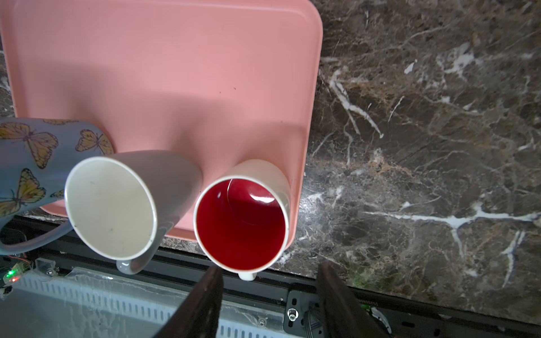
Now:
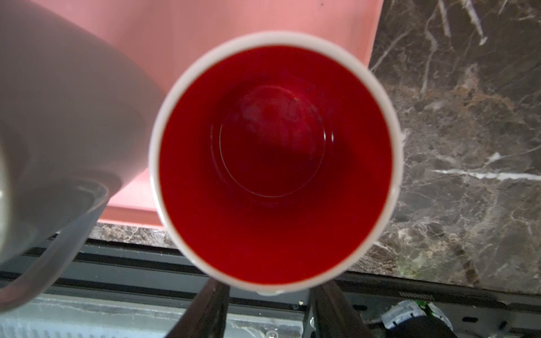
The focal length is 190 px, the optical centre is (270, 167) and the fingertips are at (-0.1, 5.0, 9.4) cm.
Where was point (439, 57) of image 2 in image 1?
[355, 145]
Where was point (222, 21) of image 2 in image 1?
[228, 134]
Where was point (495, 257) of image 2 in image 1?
[424, 277]
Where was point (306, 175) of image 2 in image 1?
[277, 213]
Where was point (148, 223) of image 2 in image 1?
[187, 237]
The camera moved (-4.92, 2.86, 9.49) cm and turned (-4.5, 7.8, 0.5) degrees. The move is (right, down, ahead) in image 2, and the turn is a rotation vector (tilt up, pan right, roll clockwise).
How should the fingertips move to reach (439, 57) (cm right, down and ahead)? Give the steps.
Same point in image 1: (355, 145)
Lens distortion: small
Without the rotation = (355, 145) rotated by (4.5, -7.8, -0.5) degrees = (326, 131)
Disparity in x = 326 - 439 = -113 px
Pixels from centre = 326 - 270 = 56 px
Depth = (focal length · move right - pixels from centre · move ahead) / disparity = (190 · (-4.92) - 56 · 9.49) / (-113) = (-934.8 - 531.44) / (-113) = -1466.24 / (-113) = 13.0 cm
Right of the camera ≈ 11.6 cm
Down from the camera ≈ -7.2 cm
From the fingertips = (right, down, depth) - fingertips = (11.6, -7.2, 13.0) - (-0.1, 5.0, 9.4) = (11.7, -12.2, 3.6) cm
If I closed now, would that point be between the fingertips? no
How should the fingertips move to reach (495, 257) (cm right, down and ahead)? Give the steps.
Same point in image 1: (424, 277)
Lens distortion: small
Without the rotation = (424, 277) rotated by (4.5, -7.8, -0.5) degrees = (381, 248)
Disparity in x = 381 - 495 = -114 px
Pixels from centre = 381 - 270 = 111 px
Depth = (focal length · move right - pixels from centre · move ahead) / disparity = (190 · (-4.92) - 111 · 9.49) / (-114) = (-934.8 - 1053.39) / (-114) = -1988.19 / (-114) = 17.4 cm
Right of the camera ≈ 20.7 cm
Down from the camera ≈ 7.7 cm
From the fingertips = (right, down, depth) - fingertips = (20.7, 7.7, 17.4) - (-0.1, 5.0, 9.4) = (20.8, 2.7, 8.0) cm
If I closed now, would that point be between the fingertips? no
